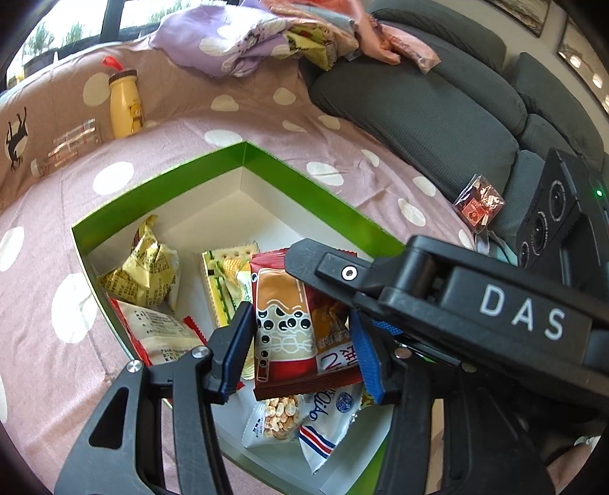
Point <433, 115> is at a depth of 20 in.
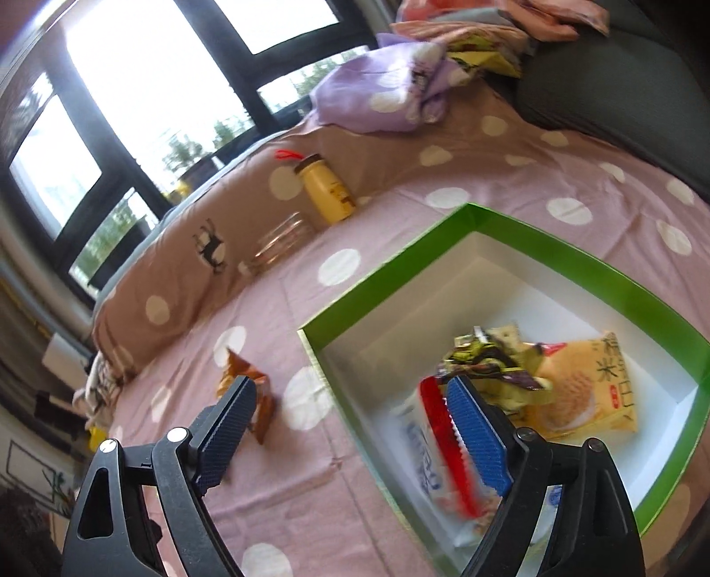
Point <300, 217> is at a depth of 20 in.
